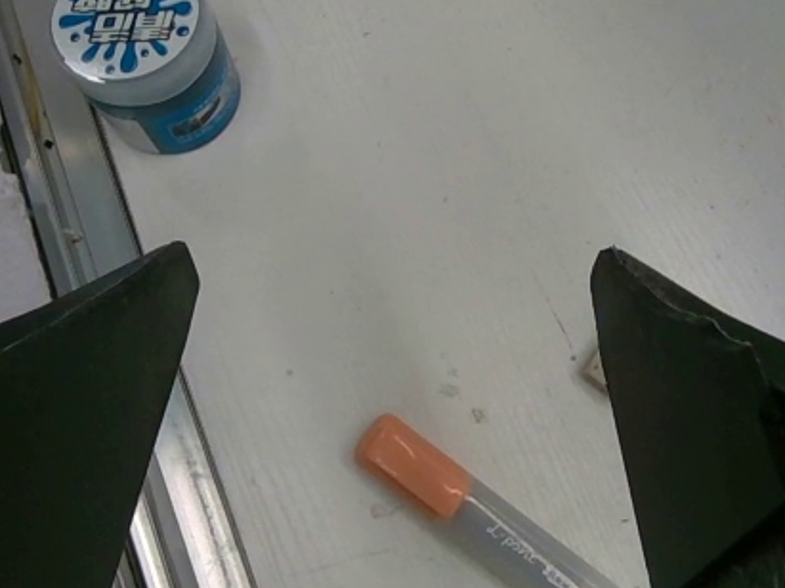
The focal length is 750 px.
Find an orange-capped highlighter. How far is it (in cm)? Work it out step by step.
Pixel: (497, 535)
Endpoints: (472, 554), (509, 505)
Apparent size = sqrt((509 - 472)**2 + (554 - 505)**2) = 61 px
True size ~ 2.3 cm
Distance from the camera = focal length * true size / apparent size = 750 * 2.3 / 61 = 28.3 cm
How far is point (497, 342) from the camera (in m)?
0.32
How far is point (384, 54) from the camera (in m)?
0.37
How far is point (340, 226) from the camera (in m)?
0.34
